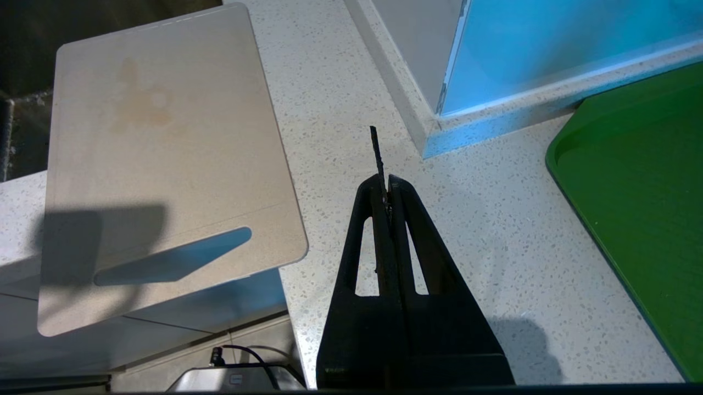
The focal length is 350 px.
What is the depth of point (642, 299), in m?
0.303
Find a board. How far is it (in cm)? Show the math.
Position in the image: (159, 153)
Endpoints: (46, 193), (279, 133)
Apparent size = √((279 - 46)² + (193 - 133)²) = 241 px
Physical size ≈ 25.0 cm
Distance from the camera = focal length · physical size / apparent size = 350 · 25.0 / 241 = 36.3 cm
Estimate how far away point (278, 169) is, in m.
0.372
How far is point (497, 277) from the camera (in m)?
0.317
